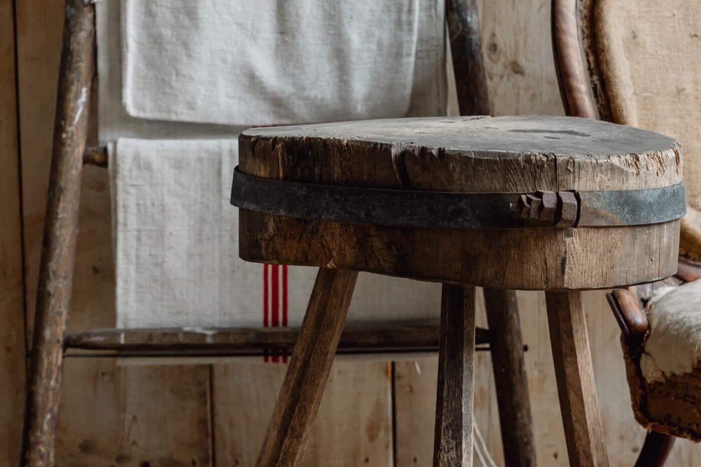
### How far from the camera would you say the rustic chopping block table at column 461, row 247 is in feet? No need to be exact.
around 7 feet

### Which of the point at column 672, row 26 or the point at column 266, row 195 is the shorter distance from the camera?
the point at column 266, row 195

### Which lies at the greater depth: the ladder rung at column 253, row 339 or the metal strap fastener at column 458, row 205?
the ladder rung

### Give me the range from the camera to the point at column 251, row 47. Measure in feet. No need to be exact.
around 9 feet

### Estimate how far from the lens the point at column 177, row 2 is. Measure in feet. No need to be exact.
around 9 feet

